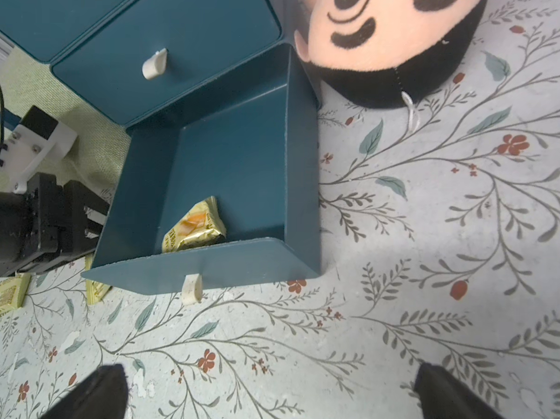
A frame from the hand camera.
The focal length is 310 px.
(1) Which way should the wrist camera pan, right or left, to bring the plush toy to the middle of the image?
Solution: right
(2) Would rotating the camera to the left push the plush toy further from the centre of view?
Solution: yes
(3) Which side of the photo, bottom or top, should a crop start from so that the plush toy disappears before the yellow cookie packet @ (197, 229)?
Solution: top
